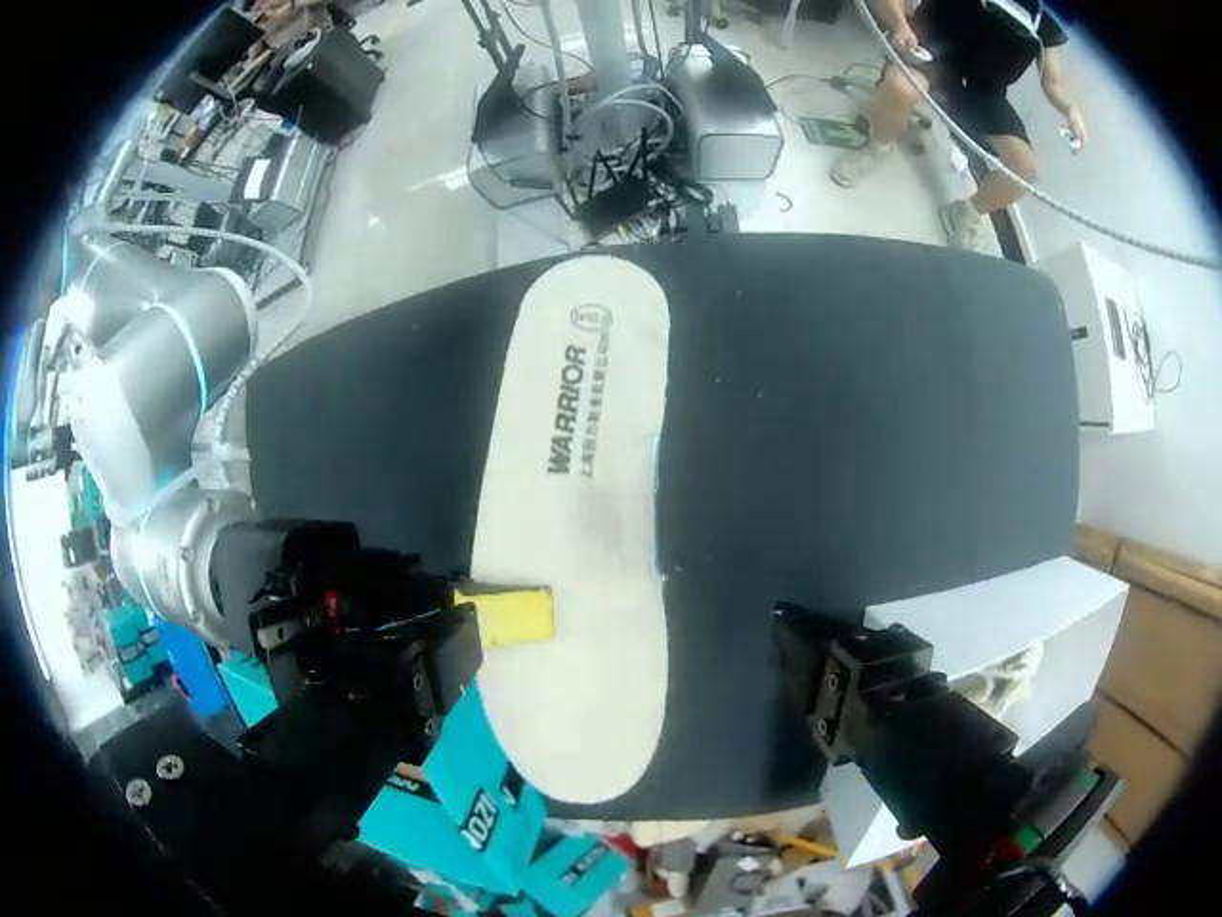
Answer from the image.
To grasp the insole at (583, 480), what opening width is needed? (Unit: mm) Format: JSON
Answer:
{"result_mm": 71}
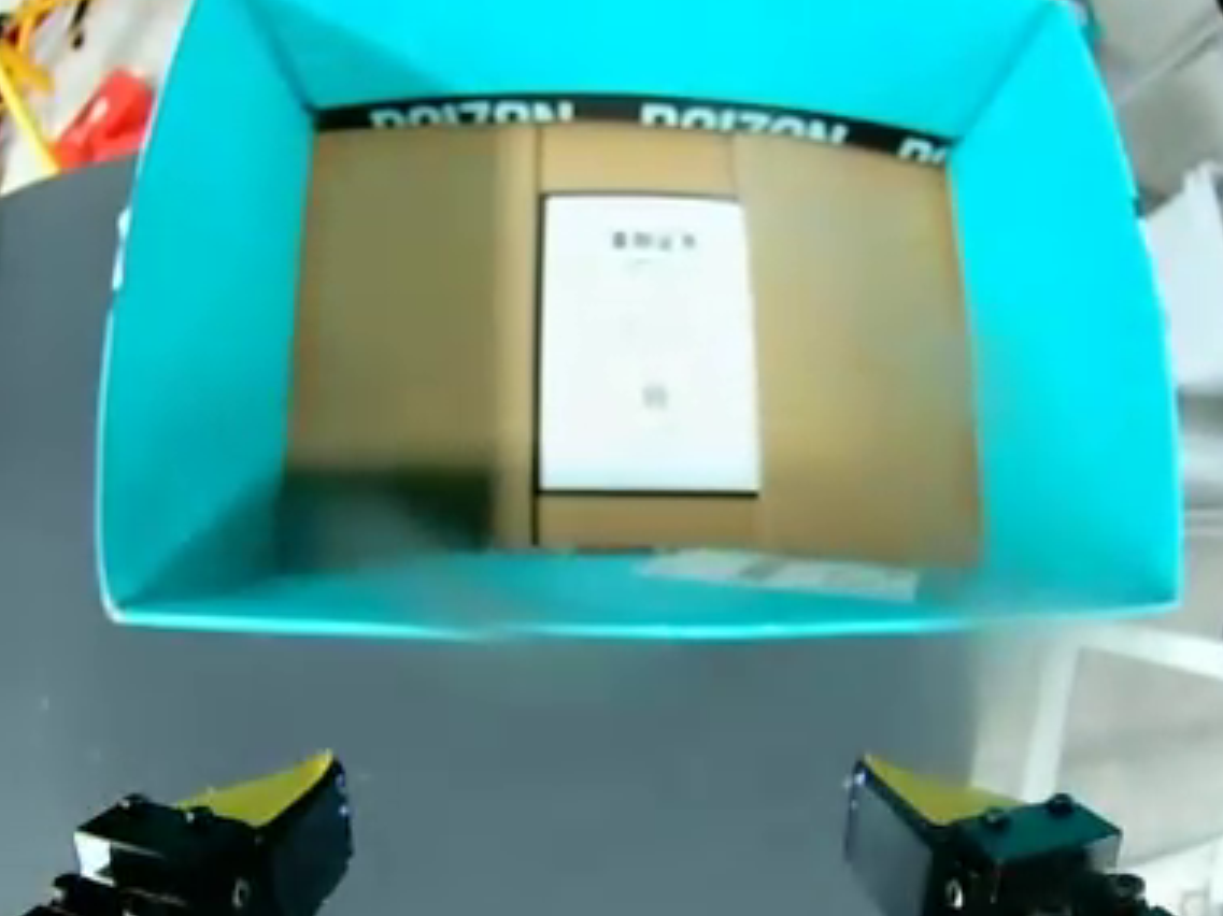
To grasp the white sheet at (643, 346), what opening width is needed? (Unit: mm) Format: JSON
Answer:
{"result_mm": 111}
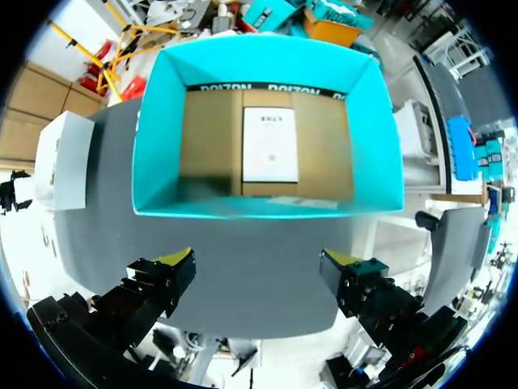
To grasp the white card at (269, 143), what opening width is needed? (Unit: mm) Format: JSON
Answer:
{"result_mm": 111}
